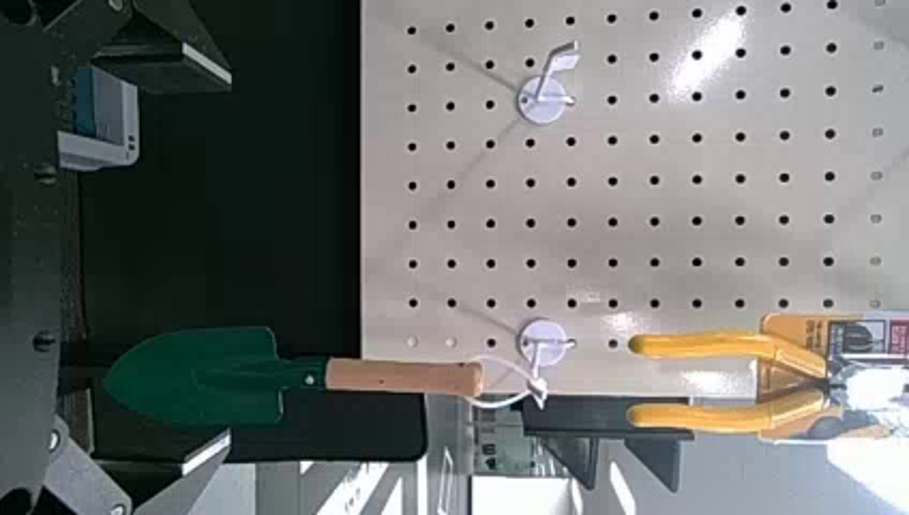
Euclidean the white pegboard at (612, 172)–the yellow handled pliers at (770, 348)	6.0 inches
